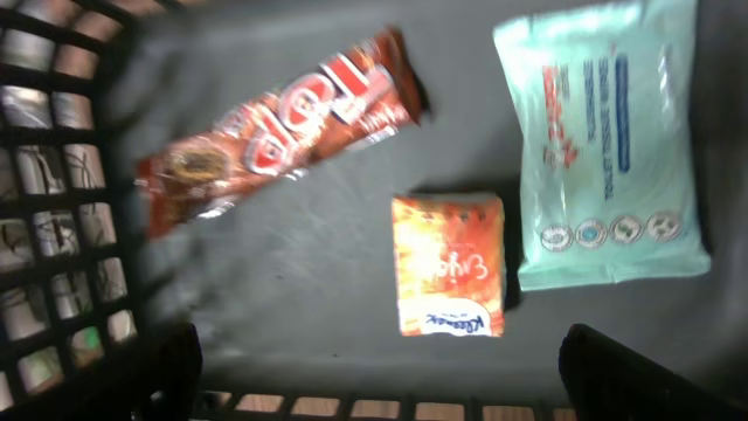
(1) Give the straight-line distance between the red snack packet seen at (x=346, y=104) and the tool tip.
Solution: Around 12.6 centimeters
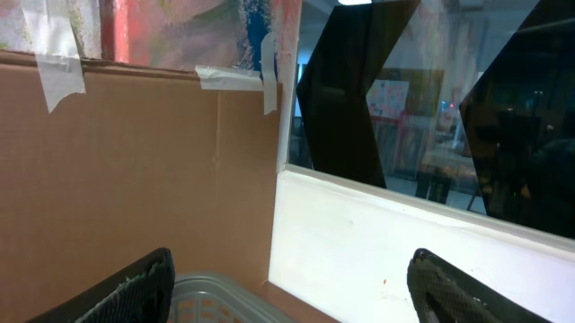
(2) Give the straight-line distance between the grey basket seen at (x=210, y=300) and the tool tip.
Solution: Around 44.4 centimeters
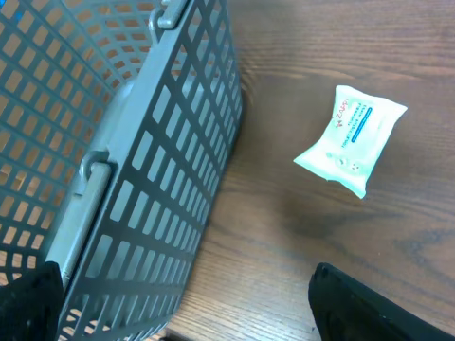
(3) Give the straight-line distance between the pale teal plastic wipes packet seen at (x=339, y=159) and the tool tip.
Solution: Around 33.1 centimeters
